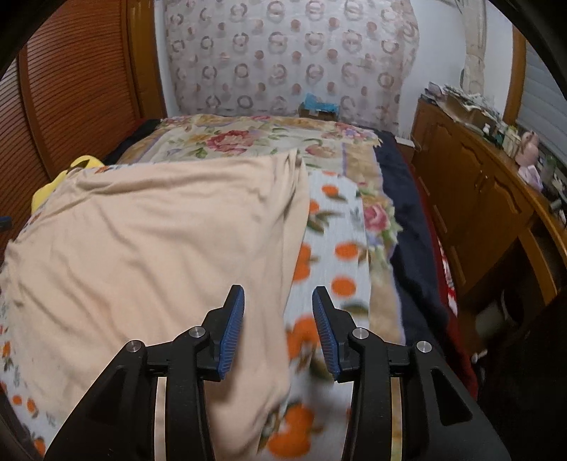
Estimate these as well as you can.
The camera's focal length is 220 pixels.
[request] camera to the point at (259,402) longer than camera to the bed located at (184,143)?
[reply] no
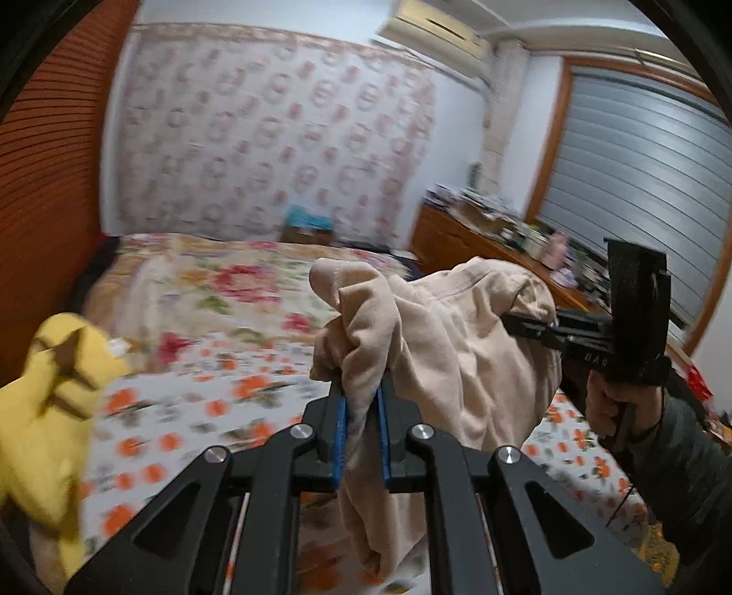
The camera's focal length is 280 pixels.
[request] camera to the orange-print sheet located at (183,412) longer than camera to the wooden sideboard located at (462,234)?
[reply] no
